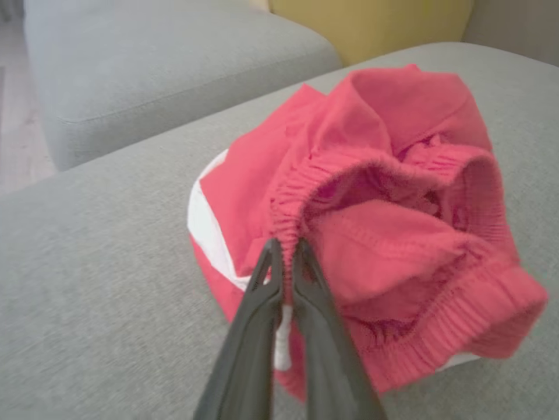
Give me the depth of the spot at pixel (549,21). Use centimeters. The spot at pixel (549,21) appears at a camera distance of 55.8 centimetres.
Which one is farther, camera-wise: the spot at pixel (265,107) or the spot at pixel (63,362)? From the camera's viewpoint, the farther of the spot at pixel (265,107) and the spot at pixel (63,362) is the spot at pixel (265,107).
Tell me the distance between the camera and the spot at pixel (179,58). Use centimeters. The spot at pixel (179,58) lies at roughly 50.1 centimetres from the camera.
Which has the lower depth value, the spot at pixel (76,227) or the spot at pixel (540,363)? Of the spot at pixel (76,227) and the spot at pixel (540,363), the one in front from the camera's view is the spot at pixel (540,363).
